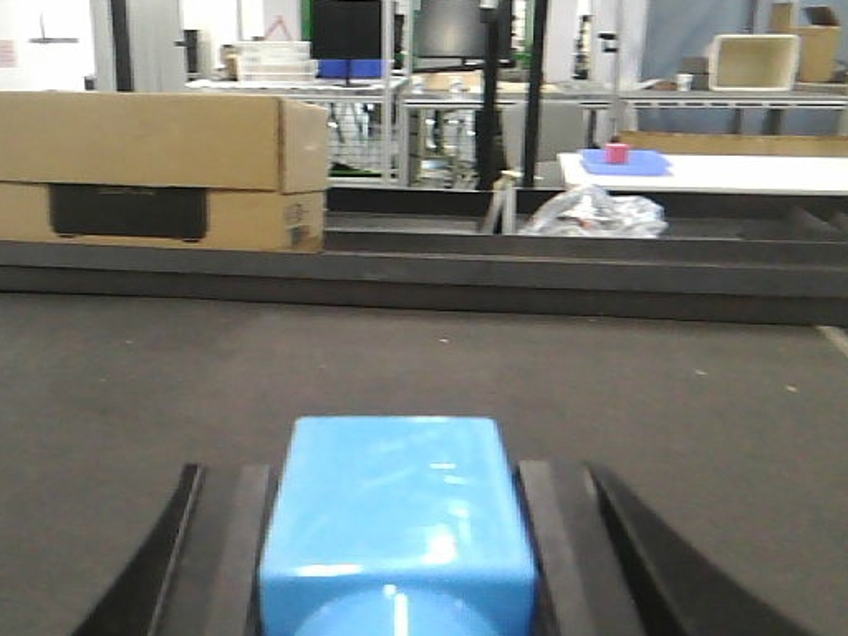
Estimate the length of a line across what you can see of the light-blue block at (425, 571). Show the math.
Real size ≈ 2.9 cm
Edge pixels: (260, 571), (534, 571)
Apparent size = 534 - 260 = 274 px
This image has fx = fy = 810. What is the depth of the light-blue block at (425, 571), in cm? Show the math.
Distance from the camera = focal length × real size / apparent size = 810 × 2.9 / 274 = 8.6 cm
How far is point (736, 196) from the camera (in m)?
1.856
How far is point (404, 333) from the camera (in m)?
1.040
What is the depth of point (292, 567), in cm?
8.7
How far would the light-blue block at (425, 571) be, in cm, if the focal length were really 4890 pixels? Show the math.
Distance from the camera = focal length × real size / apparent size = 4890 × 2.9 / 274 = 51.8 cm
